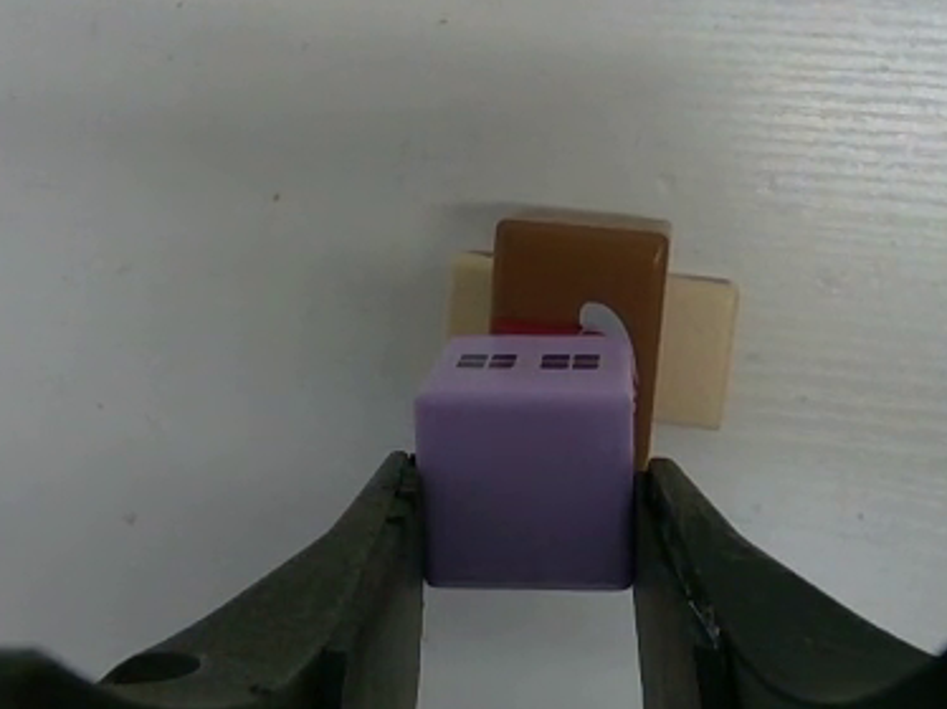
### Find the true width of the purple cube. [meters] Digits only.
0.029

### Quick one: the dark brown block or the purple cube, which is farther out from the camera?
dark brown block

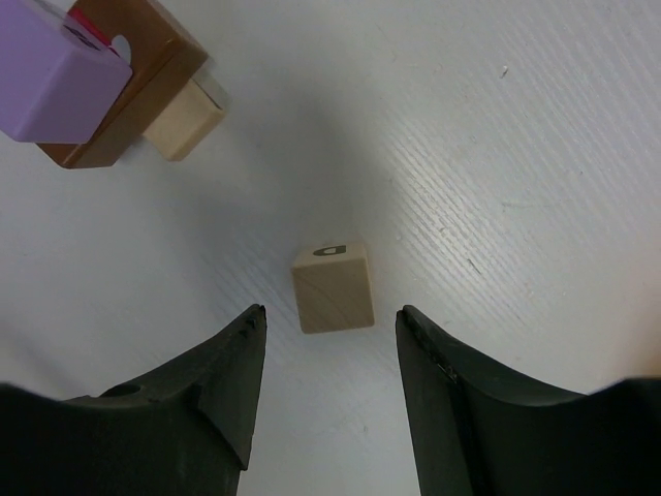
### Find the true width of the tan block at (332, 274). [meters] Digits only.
0.029

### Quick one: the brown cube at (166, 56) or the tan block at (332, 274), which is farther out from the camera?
tan block

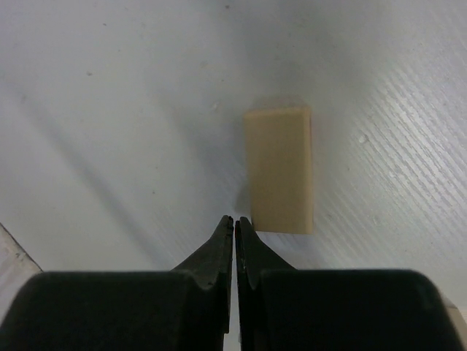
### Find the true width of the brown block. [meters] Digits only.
0.030

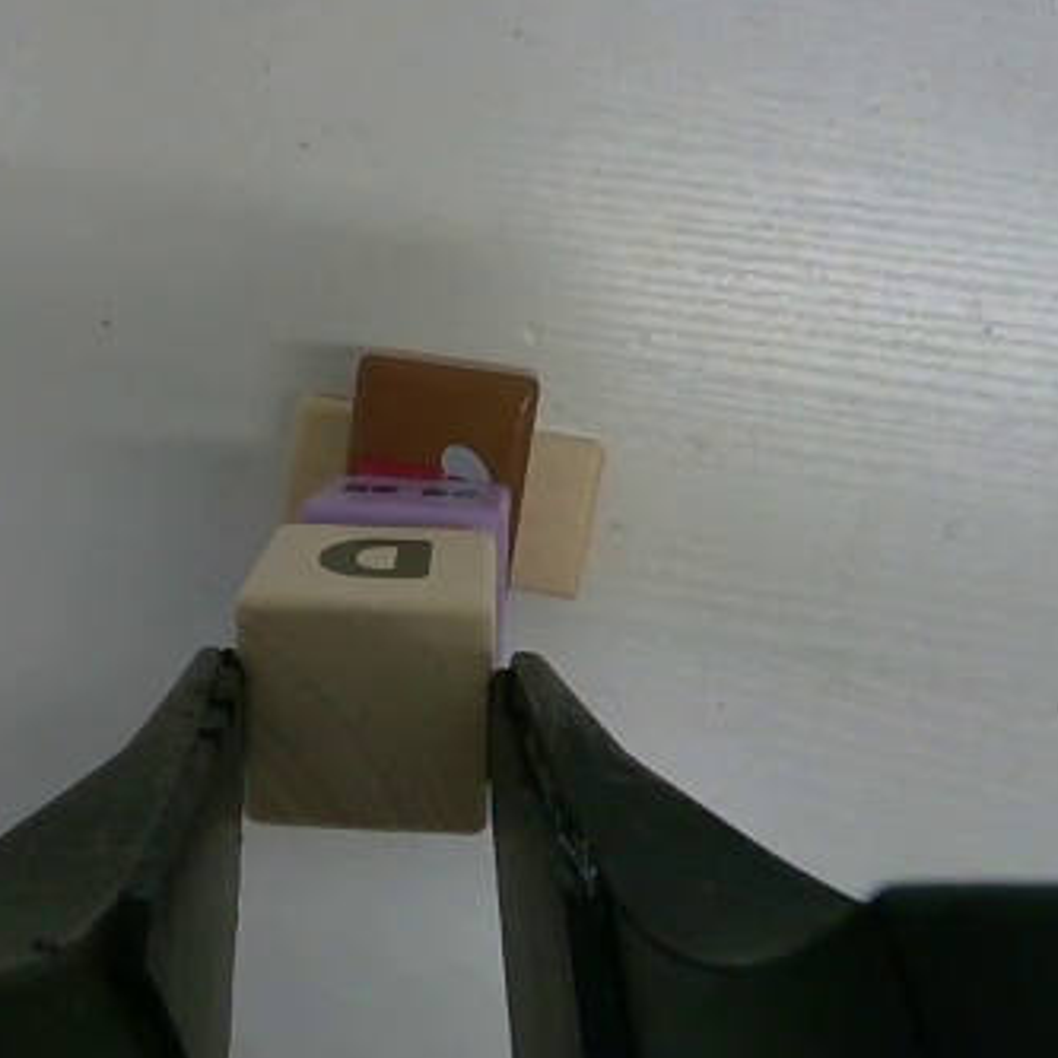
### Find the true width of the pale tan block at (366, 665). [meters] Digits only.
0.027

